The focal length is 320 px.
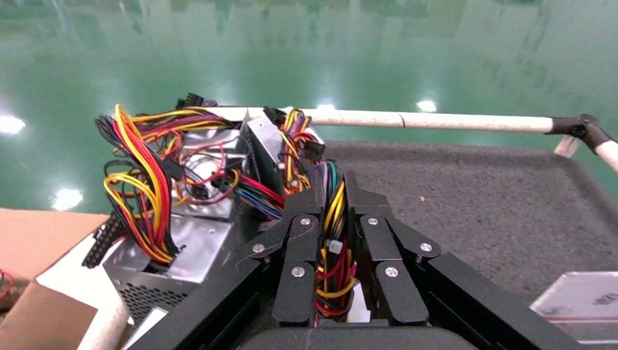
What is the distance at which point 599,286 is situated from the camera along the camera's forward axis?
0.985 ft

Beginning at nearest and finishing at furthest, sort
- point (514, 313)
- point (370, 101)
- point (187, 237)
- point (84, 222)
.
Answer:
point (514, 313) → point (187, 237) → point (84, 222) → point (370, 101)

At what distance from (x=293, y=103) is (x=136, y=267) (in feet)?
1.50

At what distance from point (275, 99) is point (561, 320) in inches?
22.01

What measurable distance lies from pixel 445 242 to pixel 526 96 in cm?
51.5

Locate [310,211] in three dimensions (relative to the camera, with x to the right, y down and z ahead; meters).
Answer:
(0.000, 0.013, 0.121)

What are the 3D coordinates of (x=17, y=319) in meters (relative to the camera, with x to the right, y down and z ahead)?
(-0.291, 0.140, 0.313)

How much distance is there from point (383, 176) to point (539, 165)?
27.8cm

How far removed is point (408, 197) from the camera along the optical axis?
18.31 inches

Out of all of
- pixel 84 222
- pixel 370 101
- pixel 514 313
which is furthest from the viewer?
pixel 370 101

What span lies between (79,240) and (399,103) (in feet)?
1.94

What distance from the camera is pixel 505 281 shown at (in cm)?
37.3

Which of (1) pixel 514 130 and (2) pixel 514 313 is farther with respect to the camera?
(1) pixel 514 130

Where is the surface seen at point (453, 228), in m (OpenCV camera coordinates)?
(0.192, 0.068, 0.427)

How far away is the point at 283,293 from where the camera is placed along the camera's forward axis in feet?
0.27

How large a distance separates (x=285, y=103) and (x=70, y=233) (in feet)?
1.35

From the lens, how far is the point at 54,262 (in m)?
0.37

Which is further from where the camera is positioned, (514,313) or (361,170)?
(361,170)

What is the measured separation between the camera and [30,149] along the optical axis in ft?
1.67

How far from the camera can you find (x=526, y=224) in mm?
439

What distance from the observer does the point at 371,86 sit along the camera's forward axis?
2.339ft

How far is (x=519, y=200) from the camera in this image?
0.47 m

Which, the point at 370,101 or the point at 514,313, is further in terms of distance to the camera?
the point at 370,101
